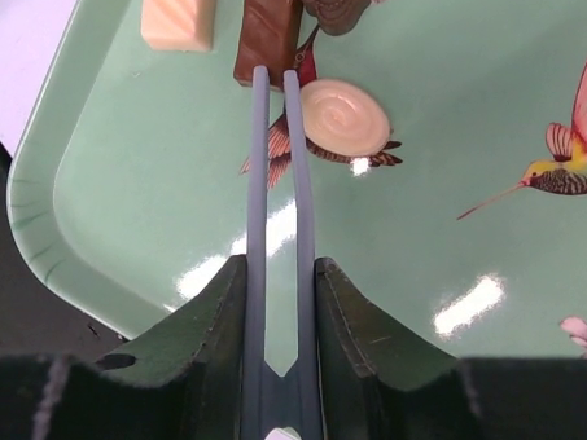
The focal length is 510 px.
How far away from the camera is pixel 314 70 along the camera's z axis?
19.6cm

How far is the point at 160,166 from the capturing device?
8.41 inches

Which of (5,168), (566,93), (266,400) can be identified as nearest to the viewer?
(266,400)

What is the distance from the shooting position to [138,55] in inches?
8.21

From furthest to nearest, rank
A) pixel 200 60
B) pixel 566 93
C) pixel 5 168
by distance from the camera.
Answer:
pixel 5 168, pixel 200 60, pixel 566 93

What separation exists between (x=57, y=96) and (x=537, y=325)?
212mm

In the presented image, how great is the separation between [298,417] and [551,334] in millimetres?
125

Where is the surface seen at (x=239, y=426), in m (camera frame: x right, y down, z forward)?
(-0.012, 0.045, 0.111)

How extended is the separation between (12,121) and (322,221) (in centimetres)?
14.8

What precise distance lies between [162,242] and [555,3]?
178 mm

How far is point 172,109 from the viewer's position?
20.9 cm

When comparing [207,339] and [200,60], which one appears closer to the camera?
[207,339]

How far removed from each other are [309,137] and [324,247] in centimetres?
4.5

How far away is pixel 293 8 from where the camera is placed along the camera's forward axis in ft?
0.604

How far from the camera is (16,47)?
221 mm

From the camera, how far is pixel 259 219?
0.489 ft

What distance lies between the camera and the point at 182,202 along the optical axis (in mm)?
214

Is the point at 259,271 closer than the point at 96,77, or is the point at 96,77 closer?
the point at 259,271

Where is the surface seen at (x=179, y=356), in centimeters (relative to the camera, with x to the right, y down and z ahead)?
(-1.8, 2.1, 7.8)

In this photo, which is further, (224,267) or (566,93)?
(566,93)

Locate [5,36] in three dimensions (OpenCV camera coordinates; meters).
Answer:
(-0.129, -0.082, 0.221)

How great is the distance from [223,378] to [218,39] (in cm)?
15.4

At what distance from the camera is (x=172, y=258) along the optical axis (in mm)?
218
